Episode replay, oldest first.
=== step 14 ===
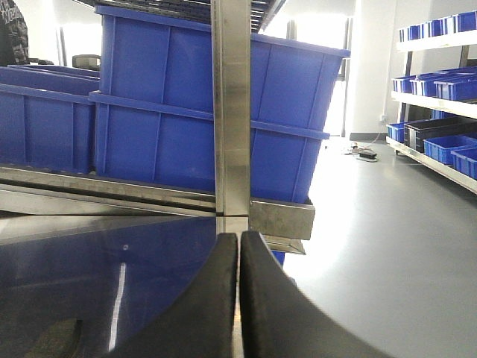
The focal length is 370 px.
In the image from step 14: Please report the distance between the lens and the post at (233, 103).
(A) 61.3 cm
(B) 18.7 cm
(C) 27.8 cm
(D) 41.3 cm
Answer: (A) 61.3 cm
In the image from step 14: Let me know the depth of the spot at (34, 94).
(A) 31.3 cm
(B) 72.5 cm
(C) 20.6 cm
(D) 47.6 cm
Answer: (B) 72.5 cm
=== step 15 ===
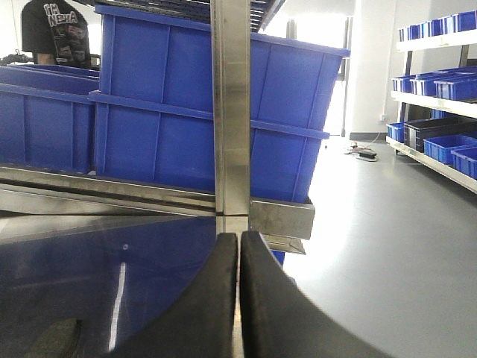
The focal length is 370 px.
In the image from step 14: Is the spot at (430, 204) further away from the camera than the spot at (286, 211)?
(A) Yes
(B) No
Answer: (A) Yes
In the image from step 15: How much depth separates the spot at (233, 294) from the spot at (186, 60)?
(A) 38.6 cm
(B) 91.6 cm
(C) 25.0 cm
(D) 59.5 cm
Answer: (D) 59.5 cm
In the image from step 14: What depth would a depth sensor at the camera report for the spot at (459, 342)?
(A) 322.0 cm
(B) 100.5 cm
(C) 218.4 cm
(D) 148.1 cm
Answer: (D) 148.1 cm
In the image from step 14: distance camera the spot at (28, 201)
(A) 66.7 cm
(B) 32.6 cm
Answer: (A) 66.7 cm
